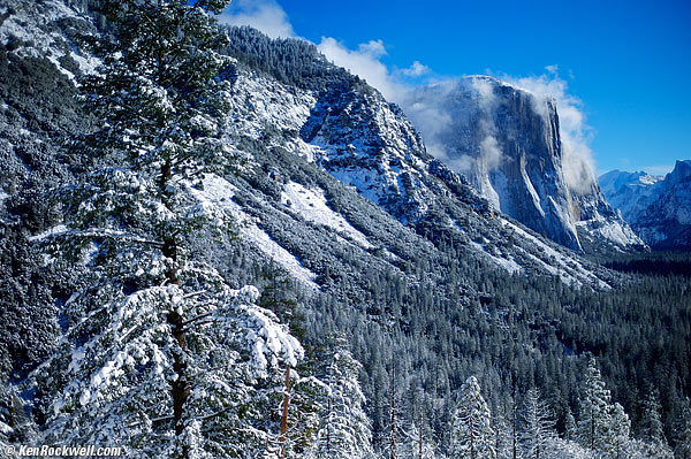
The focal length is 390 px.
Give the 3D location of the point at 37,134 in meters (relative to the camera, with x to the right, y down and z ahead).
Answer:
(-59.78, -18.55, 76.56)

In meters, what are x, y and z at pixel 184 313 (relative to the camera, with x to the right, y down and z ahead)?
(-3.03, 1.59, 7.44)

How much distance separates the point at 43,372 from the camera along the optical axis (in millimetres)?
6199

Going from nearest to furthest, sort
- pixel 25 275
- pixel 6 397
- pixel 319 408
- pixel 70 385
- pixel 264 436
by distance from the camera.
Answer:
pixel 70 385
pixel 264 436
pixel 319 408
pixel 6 397
pixel 25 275

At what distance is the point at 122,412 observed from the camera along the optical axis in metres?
6.66

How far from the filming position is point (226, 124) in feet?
29.1

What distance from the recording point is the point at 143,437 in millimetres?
6566

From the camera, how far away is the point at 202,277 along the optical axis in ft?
26.2

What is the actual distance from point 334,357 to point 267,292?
467 centimetres

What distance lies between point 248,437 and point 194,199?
451cm

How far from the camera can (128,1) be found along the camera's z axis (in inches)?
326

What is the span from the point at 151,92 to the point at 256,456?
6925 mm

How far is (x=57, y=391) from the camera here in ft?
21.2

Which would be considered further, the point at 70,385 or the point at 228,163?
the point at 228,163

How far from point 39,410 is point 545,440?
4280 centimetres

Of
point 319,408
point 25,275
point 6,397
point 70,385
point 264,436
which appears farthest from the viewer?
point 25,275

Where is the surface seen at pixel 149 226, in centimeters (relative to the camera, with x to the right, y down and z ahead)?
(-378, -7, 759)

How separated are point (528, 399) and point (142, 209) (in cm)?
4033

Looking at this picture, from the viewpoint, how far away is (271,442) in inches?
277

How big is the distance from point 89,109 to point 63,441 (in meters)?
6.08

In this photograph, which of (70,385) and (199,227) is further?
(199,227)

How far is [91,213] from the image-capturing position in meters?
6.79

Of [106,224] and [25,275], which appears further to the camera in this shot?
[25,275]
